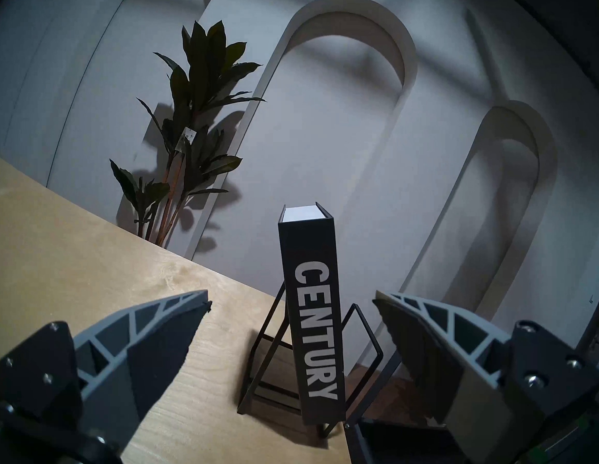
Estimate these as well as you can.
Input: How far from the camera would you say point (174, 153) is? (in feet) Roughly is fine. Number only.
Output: 4
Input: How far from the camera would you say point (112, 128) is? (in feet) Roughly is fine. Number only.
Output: 5
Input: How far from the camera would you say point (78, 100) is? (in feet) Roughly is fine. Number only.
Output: 5
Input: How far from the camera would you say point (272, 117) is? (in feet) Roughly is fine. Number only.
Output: 5
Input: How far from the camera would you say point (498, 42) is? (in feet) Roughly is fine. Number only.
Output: 4
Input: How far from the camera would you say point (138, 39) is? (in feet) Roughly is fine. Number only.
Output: 5
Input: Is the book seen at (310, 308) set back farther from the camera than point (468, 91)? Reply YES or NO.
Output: NO
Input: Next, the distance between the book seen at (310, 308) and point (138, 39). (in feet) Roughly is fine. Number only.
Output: 7
